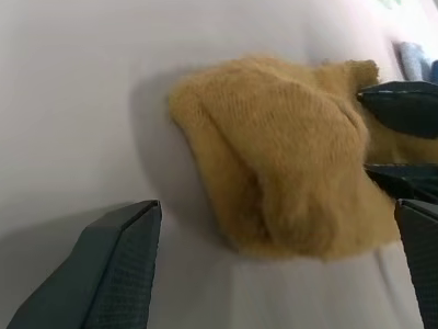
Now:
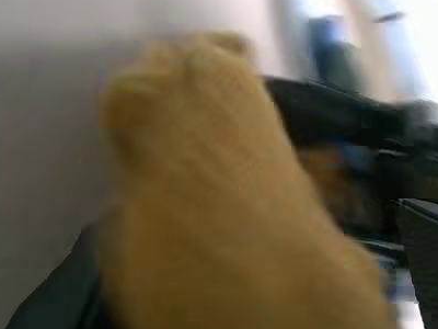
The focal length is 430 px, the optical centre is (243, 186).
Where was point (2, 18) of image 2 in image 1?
[234, 54]
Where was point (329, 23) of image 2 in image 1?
out of view
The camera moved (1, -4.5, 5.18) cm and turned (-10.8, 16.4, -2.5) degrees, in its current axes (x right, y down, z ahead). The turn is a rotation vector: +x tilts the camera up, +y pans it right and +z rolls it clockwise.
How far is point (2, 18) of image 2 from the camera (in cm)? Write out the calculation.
Same point in image 1: (234, 54)
Lens distortion: too large to triangulate
Depth ≈ 10.1 cm
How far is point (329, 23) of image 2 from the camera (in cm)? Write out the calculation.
Same point in image 1: out of view, so can't triangulate
Depth ≈ 29.3 cm
